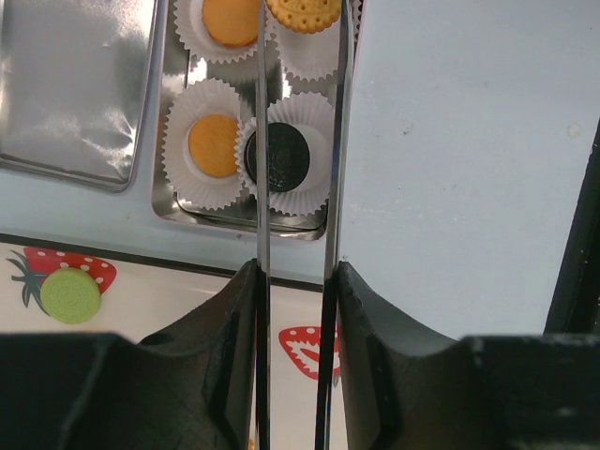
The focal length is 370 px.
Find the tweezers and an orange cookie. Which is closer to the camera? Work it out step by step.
Tweezers: pixel (332, 304), depth ≈ 13.7 cm
Orange cookie: pixel (211, 141), depth ≈ 25.8 cm
Comparison: 13.7 < 25.8
Answer: tweezers
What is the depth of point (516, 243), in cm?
27.6
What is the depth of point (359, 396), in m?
0.091
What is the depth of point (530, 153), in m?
0.265
